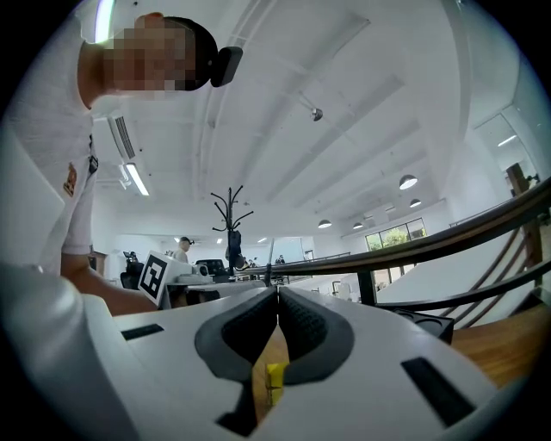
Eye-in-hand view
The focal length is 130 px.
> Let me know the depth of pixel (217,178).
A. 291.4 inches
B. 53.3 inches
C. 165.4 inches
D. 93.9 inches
C
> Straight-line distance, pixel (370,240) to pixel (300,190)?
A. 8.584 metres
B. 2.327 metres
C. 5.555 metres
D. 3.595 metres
C
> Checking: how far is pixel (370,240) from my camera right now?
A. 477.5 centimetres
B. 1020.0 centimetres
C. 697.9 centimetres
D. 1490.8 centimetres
C
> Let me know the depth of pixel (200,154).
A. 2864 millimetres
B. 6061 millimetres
A
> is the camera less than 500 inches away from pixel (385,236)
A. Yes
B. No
A
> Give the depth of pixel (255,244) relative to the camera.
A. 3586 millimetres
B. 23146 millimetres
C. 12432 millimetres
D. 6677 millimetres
D
